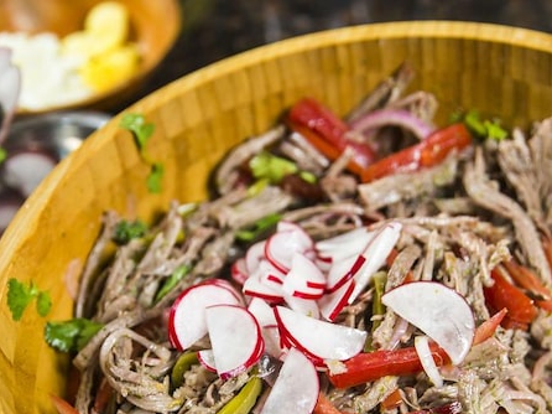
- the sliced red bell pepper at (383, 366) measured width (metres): 0.011
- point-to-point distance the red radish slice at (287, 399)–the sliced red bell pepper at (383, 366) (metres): 0.042
